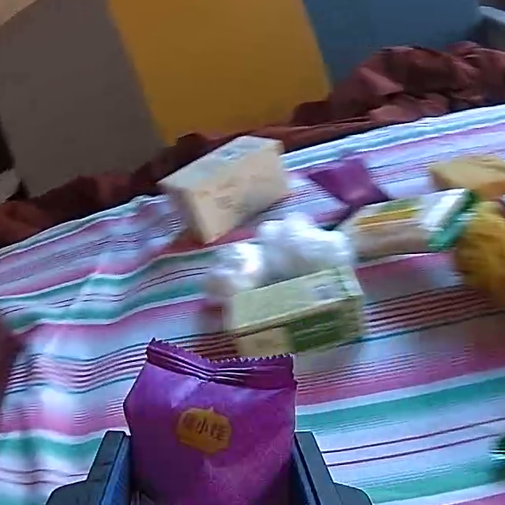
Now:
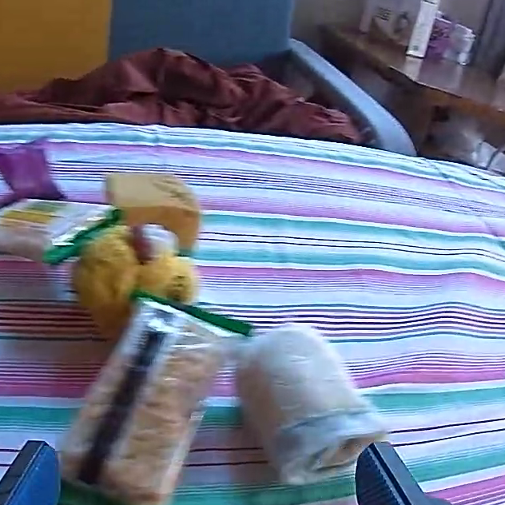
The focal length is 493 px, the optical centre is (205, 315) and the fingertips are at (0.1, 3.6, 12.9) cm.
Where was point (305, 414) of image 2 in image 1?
out of view
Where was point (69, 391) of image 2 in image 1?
[487, 363]
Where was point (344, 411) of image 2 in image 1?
out of view
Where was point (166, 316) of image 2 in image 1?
out of view
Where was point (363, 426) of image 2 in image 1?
out of view
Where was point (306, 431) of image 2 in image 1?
out of view
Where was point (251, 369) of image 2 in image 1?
out of view
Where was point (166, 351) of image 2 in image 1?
out of view
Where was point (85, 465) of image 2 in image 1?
out of view
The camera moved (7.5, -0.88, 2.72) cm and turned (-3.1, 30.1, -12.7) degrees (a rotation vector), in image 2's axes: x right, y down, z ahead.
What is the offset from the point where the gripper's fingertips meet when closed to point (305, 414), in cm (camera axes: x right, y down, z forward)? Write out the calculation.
In image 1: out of view, so can't triangulate
Depth ~ 19.6 cm
Right of the camera = (x - centre x) * depth / focal length = (305 - 205) * 19.6 / 493 = 4.0 cm
Down from the camera = (y - centre y) * depth / focal length = (414 - 315) * 19.6 / 493 = 3.9 cm
From the fingertips = (right, down, depth) - fingertips = (4.0, 3.9, 19.6) - (0.1, 3.6, 12.9) = (3.9, 0.3, 6.7) cm
Would closing now pinch that exact spot? no
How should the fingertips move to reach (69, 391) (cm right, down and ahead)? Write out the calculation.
In image 1: (487, 363)
Lens distortion: too large to triangulate
Depth ~ 23.4 cm
Right of the camera ~ -6.7 cm
Down from the camera ~ 3.7 cm
From the fingertips = (right, down, depth) - fingertips = (-6.7, 3.7, 23.4) - (0.1, 3.6, 12.9) = (-6.8, 0.1, 10.5) cm
Would closing now pinch that exact spot? no
